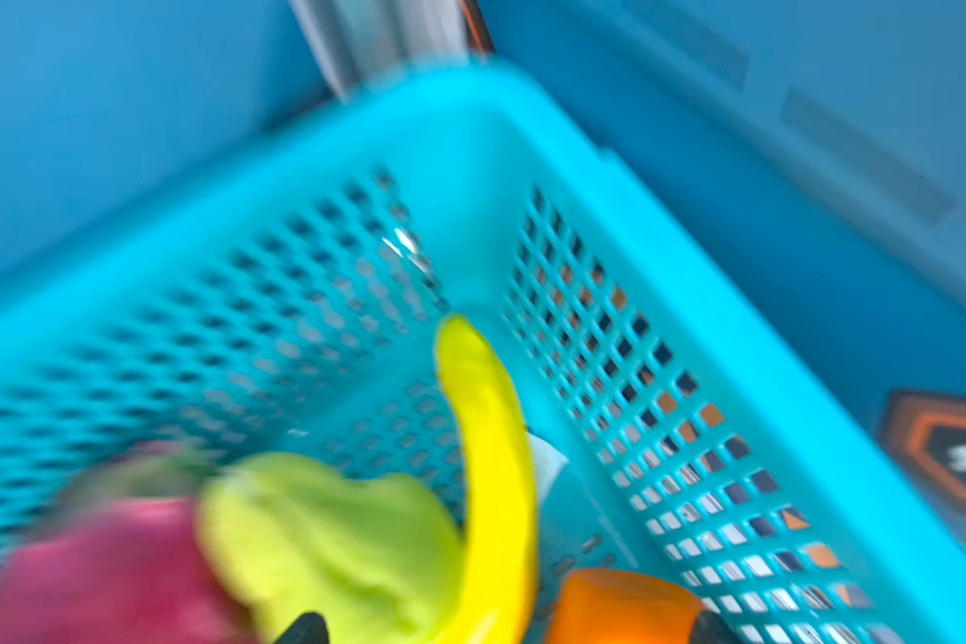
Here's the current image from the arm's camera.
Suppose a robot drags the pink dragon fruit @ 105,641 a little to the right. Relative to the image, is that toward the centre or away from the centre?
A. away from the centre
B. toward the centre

B.

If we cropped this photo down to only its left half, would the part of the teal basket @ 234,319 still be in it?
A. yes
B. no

A.

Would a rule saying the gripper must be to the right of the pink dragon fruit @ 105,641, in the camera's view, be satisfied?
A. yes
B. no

A.

